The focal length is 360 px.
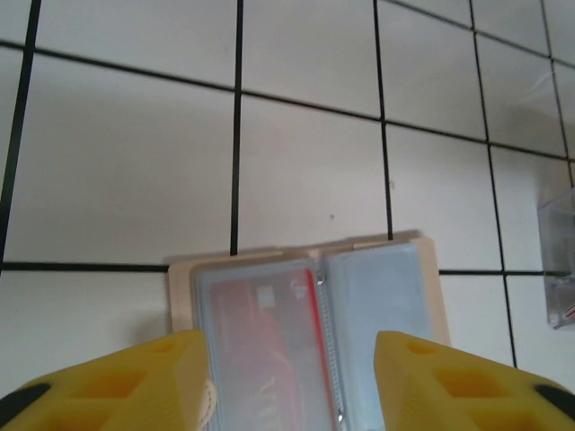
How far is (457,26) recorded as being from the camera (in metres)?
0.288

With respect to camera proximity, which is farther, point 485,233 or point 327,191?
point 485,233

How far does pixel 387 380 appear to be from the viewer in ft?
0.272

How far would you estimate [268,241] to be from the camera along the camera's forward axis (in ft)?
0.625

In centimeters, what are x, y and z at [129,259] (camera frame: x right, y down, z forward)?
(-7.2, 2.0, 16.3)

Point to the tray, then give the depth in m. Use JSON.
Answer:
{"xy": [557, 269], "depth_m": 0.266}

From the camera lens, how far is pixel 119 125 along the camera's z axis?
17.2cm

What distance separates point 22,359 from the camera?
5.57 inches

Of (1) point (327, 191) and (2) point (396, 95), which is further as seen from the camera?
(2) point (396, 95)

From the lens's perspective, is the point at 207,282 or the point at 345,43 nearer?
the point at 207,282

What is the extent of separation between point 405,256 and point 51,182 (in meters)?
0.189

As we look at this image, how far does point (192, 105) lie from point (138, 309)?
0.349ft

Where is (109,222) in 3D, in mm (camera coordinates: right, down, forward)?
(-81, 2, 163)

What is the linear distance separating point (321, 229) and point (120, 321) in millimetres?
112

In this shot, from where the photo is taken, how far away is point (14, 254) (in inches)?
5.78

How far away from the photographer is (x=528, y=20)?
1.073ft

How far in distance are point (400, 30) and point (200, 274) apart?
22.5 cm

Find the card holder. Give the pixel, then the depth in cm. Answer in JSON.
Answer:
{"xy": [377, 287], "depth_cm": 20.2}

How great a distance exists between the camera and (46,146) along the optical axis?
158mm
